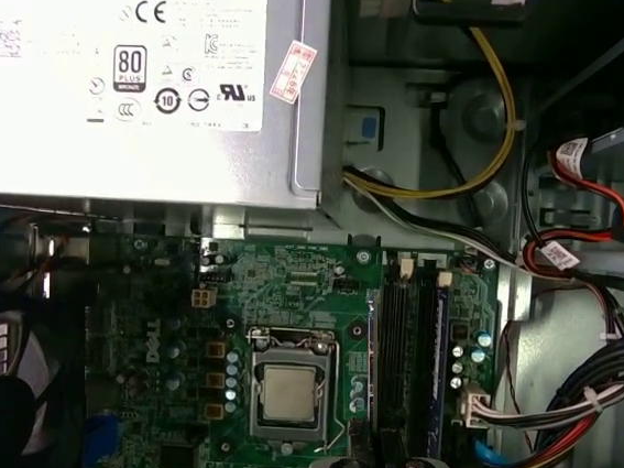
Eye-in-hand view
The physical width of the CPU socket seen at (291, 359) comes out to 1.8 in.
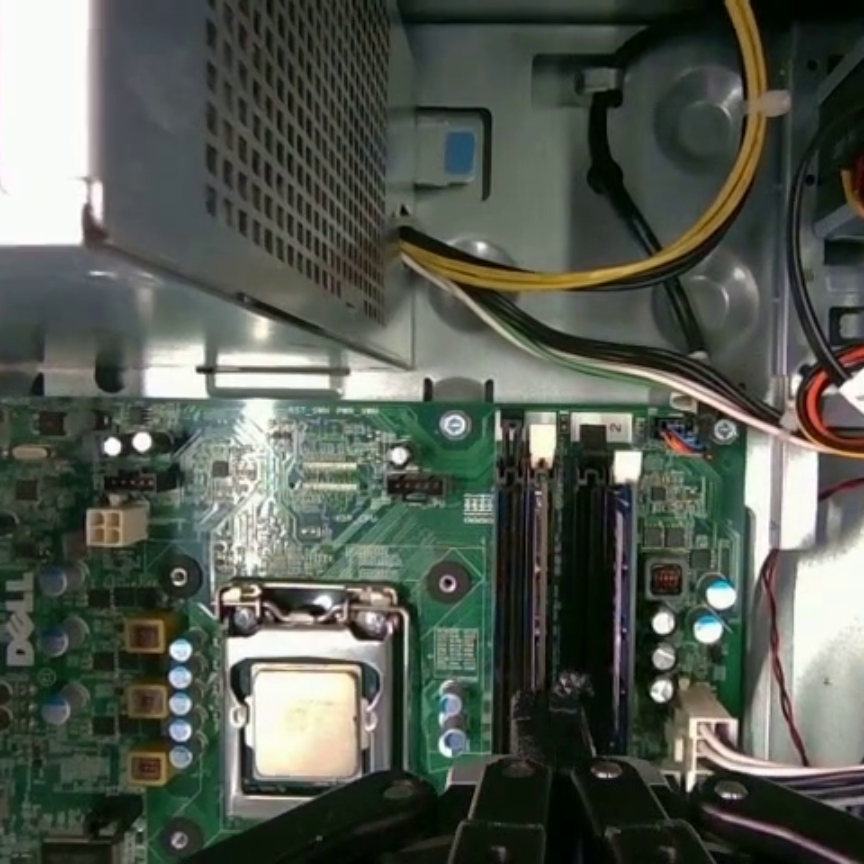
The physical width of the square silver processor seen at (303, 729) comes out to 1.2 in.
